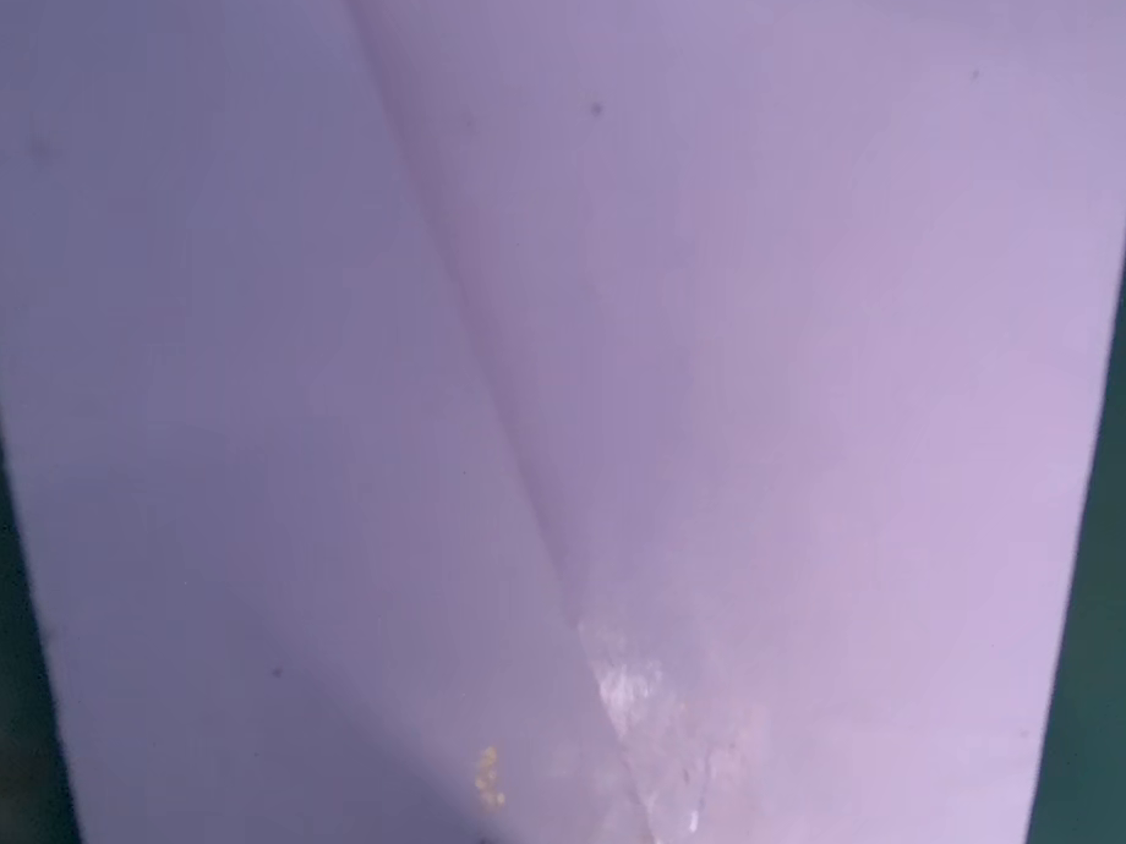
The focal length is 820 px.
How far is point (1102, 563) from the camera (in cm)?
10.7
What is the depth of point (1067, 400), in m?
0.097
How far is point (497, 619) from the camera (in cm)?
7.8
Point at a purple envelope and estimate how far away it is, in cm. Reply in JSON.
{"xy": [741, 230], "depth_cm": 7.8}
